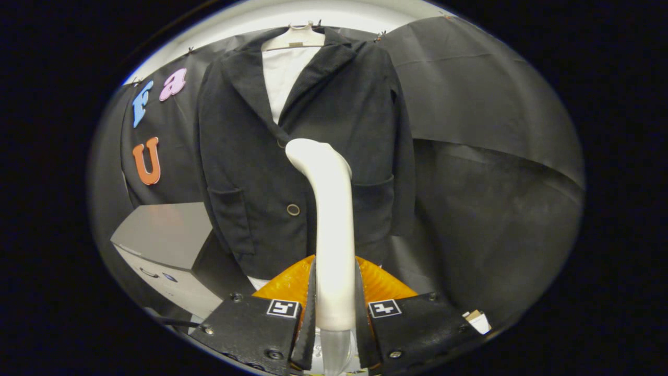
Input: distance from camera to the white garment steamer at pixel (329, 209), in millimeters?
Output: about 133 mm
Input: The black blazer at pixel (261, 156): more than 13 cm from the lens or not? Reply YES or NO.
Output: YES
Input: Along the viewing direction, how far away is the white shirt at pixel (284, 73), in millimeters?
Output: about 200 mm
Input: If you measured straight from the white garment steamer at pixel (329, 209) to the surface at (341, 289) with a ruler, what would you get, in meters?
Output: about 0.071 m
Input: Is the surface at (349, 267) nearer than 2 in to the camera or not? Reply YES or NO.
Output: NO
